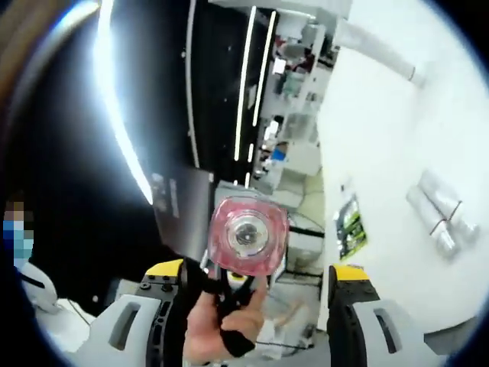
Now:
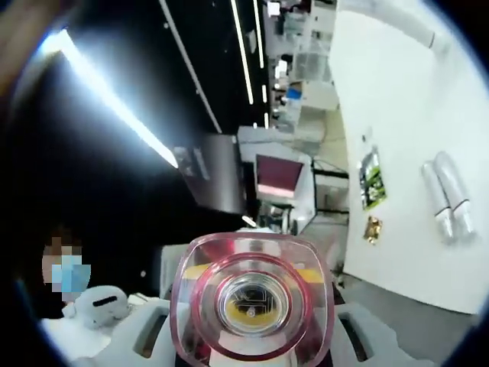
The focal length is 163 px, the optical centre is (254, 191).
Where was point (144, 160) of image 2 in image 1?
[122, 185]
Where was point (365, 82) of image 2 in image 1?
[348, 134]
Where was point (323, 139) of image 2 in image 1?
[300, 203]
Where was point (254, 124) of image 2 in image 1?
[235, 181]
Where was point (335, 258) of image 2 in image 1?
[304, 321]
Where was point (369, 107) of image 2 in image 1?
[350, 157]
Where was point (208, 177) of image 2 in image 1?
[178, 216]
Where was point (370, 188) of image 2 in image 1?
[349, 236]
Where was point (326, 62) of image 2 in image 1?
[315, 121]
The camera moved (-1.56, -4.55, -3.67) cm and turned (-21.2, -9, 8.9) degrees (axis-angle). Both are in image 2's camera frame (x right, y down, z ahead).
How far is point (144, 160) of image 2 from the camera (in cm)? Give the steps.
In image 1: (122, 185)
Lens distortion: too large to triangulate
Estimated depth: about 198.2 cm
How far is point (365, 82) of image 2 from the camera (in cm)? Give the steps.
In image 1: (348, 134)
Lens distortion: too large to triangulate
Estimated depth: about 33.7 cm
